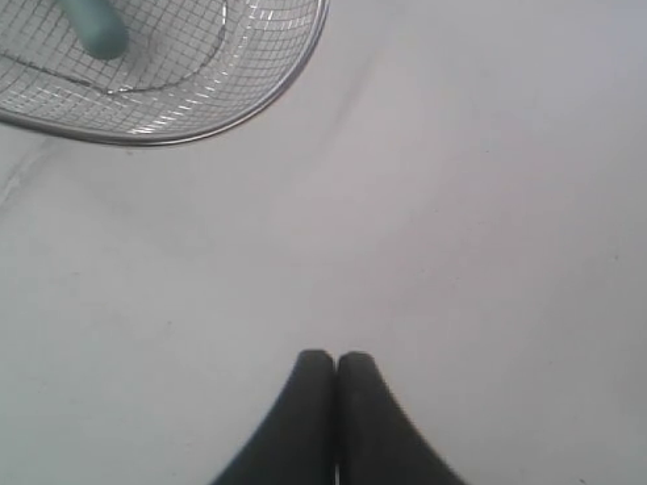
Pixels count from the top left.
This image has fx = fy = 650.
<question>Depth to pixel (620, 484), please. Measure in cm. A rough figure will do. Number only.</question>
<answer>42</answer>
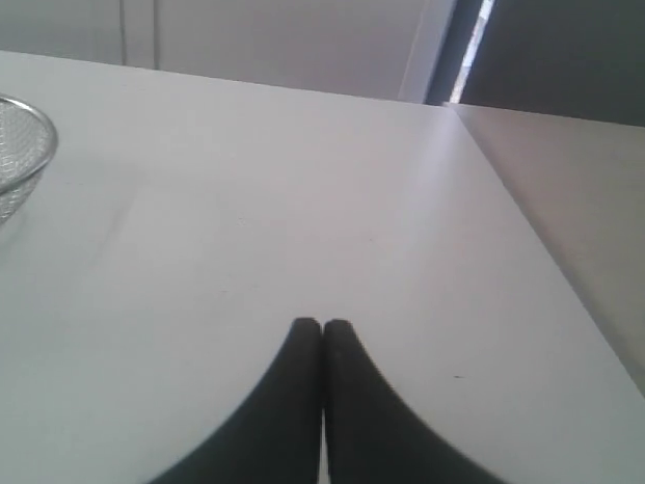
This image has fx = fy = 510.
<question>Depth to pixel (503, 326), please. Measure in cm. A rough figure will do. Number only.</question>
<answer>39</answer>
